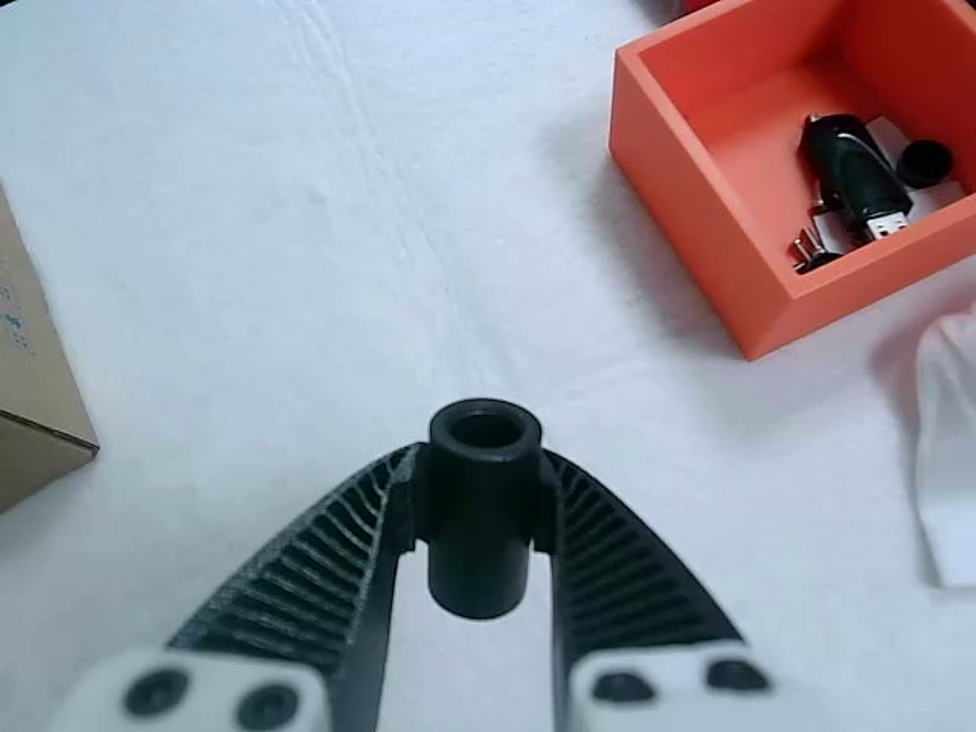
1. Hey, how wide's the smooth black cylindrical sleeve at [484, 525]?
20 mm
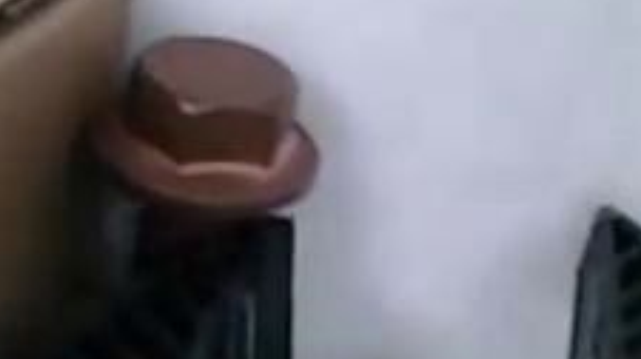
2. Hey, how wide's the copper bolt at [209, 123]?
20 mm
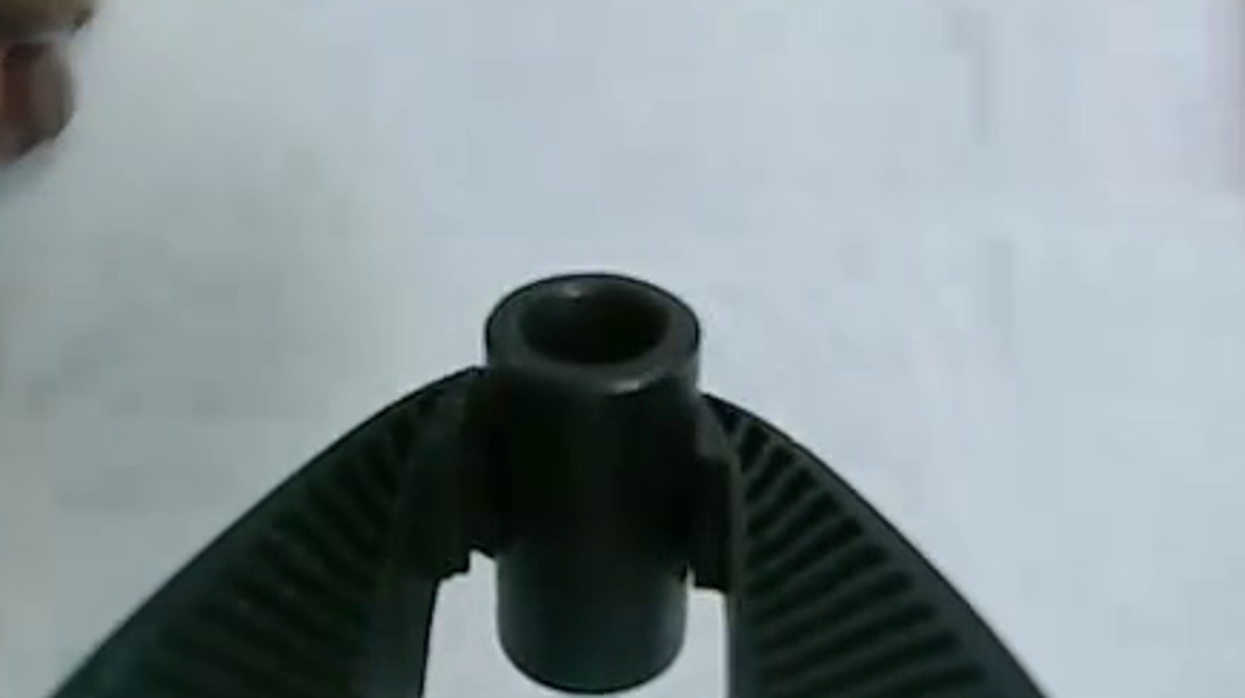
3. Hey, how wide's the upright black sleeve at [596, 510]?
26 mm
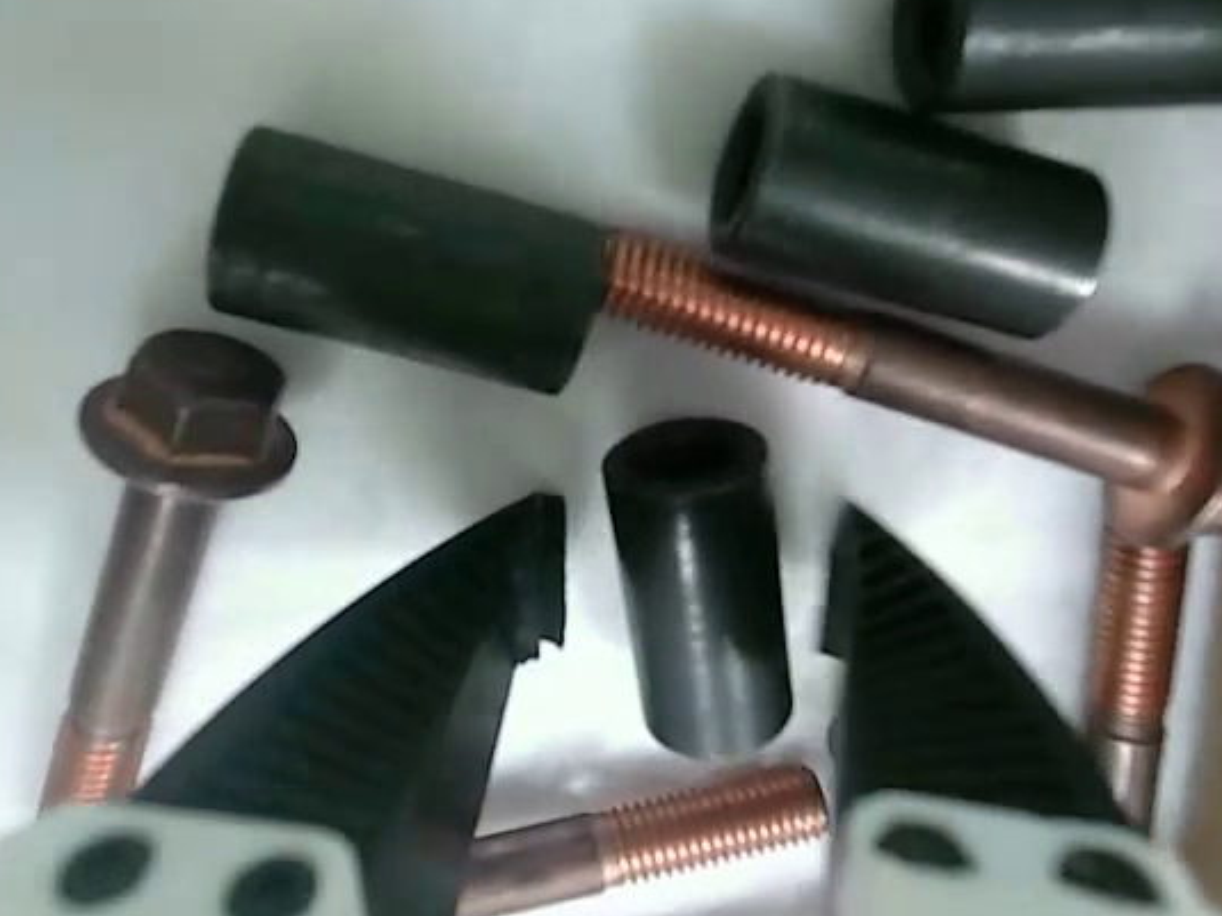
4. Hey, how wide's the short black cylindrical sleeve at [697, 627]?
17 mm
